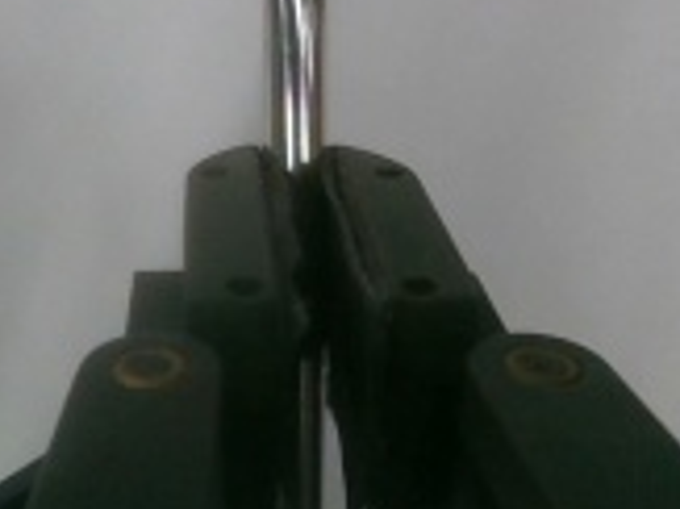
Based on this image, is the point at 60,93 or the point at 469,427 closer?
the point at 469,427

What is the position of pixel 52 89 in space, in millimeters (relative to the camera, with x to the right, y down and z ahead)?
(-48, -28, 146)

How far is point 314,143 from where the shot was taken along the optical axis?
0.408 ft

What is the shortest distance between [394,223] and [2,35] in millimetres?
87

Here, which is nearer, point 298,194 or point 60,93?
point 298,194

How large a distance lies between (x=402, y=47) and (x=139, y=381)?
10.9 centimetres

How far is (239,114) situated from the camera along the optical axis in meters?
0.155

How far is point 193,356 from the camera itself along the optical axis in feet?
0.243

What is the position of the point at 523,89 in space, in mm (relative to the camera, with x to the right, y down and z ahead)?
(33, -31, 171)

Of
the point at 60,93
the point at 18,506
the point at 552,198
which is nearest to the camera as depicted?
the point at 18,506

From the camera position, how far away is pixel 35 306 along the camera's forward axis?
0.463 ft

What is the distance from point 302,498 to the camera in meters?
0.094

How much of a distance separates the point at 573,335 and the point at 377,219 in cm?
8.5

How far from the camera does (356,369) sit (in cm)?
8.7

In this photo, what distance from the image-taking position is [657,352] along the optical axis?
17.3 centimetres

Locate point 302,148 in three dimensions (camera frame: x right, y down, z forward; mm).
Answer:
(-5, -15, 123)

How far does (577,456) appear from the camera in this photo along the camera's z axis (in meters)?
0.067

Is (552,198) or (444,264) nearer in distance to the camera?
(444,264)

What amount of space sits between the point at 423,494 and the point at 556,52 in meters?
0.111

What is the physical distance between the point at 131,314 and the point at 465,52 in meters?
0.104

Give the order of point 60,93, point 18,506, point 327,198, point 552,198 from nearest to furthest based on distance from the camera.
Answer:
point 18,506 → point 327,198 → point 60,93 → point 552,198

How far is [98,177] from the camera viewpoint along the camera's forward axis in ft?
0.480

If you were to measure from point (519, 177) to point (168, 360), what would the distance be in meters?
0.109
